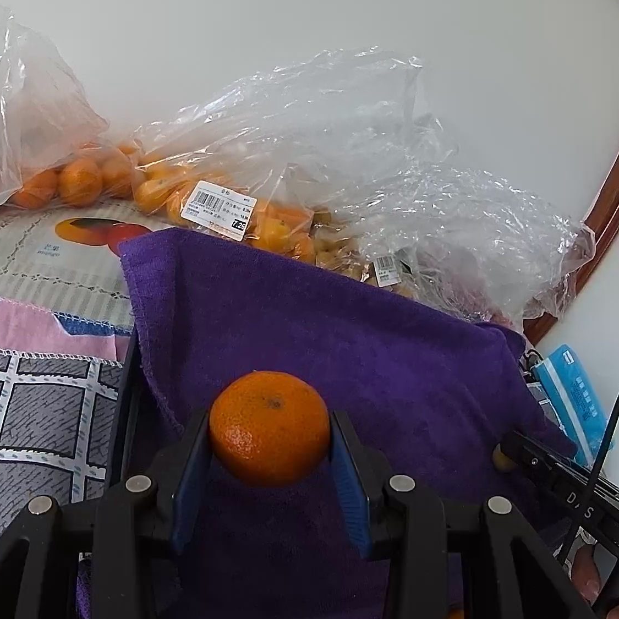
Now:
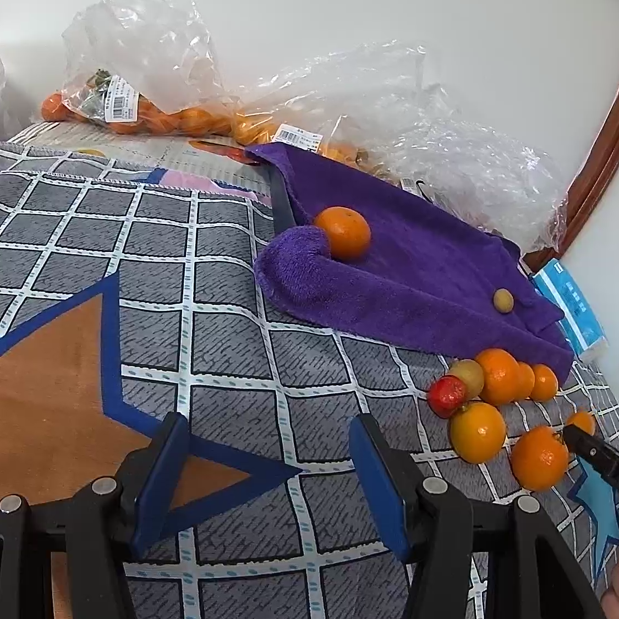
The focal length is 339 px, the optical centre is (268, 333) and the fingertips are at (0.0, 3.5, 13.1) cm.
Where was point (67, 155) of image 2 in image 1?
out of view
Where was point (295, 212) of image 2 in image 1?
[153, 420]
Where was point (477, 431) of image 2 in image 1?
out of view
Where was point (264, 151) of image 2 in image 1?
[136, 255]
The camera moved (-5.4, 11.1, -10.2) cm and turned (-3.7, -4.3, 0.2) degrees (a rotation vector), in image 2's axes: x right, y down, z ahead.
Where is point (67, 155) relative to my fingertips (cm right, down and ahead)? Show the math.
Match in image 1: out of view, so can't triangulate
Depth by eye ≈ 21.6 cm
Right of the camera ≈ -16.7 cm
Down from the camera ≈ -14.7 cm
Offset = (right, down, depth) − fingertips = (-16.7, -14.7, 21.6) − (0.0, 3.5, 13.1) = (-16.7, -18.2, 8.5) cm
Between the fingers? no
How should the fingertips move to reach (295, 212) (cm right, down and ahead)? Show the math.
Match in image 1: (153, 420)
Lens distortion: small
Without the rotation = (153, 420) rotated by (3.7, 4.3, -0.2) degrees = (182, 396)
Disparity in y = 396 − 212 = 184 px
Pixels from centre = 396 − 333 = 63 px
Depth = (focal length × move down − pixels from centre × move ahead) / disparity = (339 × 11.1 − 63 × (-10.2)) / 184 = (3762.9 − (-642.6)) / 184 = 4405.5 / 184 = 23.9 cm
Right of the camera ≈ 2.0 cm
Down from the camera ≈ -9.0 cm
Offset = (right, down, depth) − fingertips = (2.0, -9.0, 23.9) − (0.0, 3.5, 13.1) = (2.0, -12.5, 10.8) cm
Between the fingers? no
